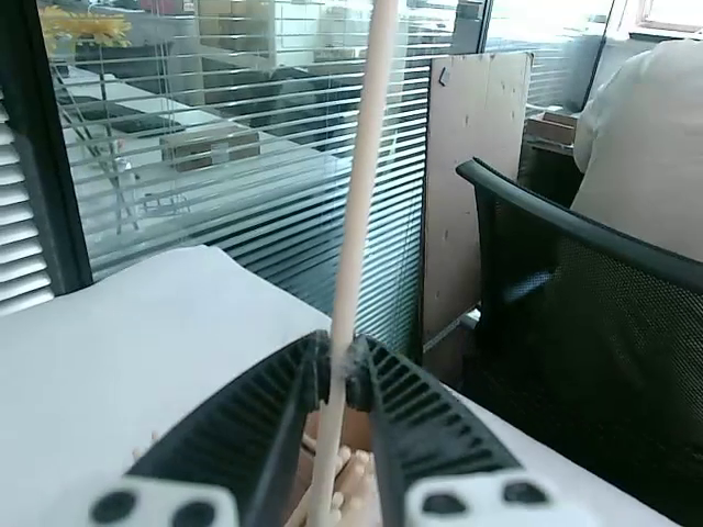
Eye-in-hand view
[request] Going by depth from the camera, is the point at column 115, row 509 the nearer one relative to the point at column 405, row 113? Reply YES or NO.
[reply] YES.
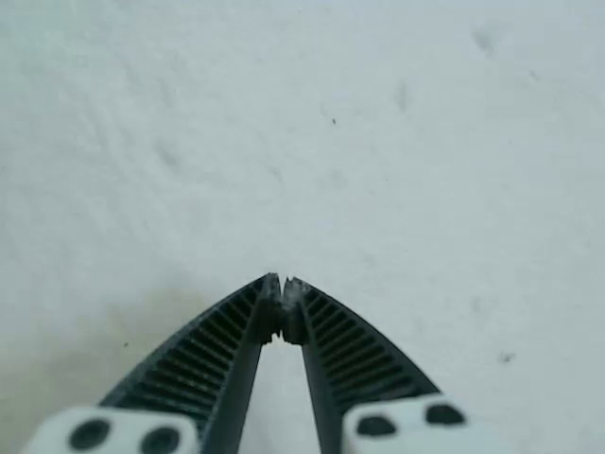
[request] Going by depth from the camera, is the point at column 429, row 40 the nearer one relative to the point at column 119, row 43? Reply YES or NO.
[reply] NO.
